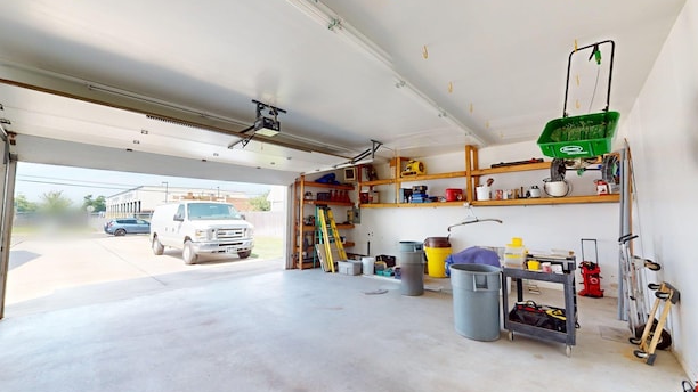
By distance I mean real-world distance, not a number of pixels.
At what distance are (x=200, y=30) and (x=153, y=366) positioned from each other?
297 centimetres

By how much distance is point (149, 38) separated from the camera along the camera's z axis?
2.30 m

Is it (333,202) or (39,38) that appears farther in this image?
(333,202)

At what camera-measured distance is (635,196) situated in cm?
381

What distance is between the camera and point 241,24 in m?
2.15

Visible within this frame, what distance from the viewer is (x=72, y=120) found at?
3.30 m

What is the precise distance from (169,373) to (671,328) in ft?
15.7

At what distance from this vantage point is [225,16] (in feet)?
6.79

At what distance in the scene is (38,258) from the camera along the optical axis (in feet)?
27.6

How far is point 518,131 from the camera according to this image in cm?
507

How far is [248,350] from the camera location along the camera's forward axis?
9.15 ft

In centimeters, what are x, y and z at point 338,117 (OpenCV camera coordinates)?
(-18, -125, 435)

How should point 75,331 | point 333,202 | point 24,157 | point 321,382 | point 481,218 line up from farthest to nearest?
1. point 333,202
2. point 481,218
3. point 24,157
4. point 75,331
5. point 321,382

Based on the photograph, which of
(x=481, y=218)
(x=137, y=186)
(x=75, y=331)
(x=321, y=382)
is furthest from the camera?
(x=137, y=186)

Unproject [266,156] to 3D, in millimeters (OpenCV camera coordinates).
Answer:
(-1669, -797, 5497)

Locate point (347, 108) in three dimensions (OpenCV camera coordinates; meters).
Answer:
(-0.03, -1.27, 3.97)

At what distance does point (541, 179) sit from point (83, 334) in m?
7.60

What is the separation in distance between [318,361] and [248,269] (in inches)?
204

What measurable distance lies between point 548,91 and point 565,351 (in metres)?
2.97

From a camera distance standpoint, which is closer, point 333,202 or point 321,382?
point 321,382

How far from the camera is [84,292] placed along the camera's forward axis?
200 inches

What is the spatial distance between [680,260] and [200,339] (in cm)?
460

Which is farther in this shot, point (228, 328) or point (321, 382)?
point (228, 328)
